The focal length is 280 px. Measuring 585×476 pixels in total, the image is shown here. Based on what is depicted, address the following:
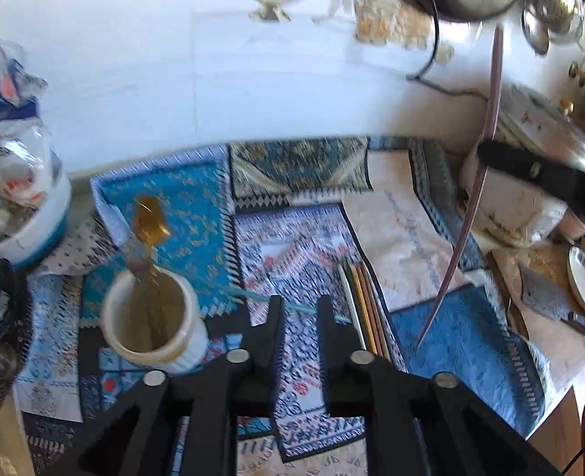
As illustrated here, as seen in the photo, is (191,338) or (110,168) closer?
(191,338)

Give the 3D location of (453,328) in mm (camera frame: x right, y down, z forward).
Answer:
(223, 128, 320)

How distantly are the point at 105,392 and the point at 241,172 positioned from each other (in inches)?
14.86

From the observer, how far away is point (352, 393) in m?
0.065

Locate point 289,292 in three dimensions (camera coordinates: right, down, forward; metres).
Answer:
(-0.004, 0.067, 0.332)

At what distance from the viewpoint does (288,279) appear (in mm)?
342

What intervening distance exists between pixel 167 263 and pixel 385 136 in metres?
0.415

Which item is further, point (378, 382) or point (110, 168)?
point (110, 168)

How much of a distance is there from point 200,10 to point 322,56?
17.8 centimetres

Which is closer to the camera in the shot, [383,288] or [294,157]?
[383,288]

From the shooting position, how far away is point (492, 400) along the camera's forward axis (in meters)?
0.254

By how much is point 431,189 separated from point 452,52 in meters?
0.266

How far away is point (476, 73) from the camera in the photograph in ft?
1.157

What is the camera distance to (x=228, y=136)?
0.395 m

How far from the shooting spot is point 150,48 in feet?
0.821

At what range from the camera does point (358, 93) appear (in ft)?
1.235

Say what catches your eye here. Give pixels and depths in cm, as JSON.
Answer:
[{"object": "white cup", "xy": [154, 320], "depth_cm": 23.6}, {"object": "blurred teal chopstick", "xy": [254, 296], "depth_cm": 32.1}]

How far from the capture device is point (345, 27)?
0.284 m
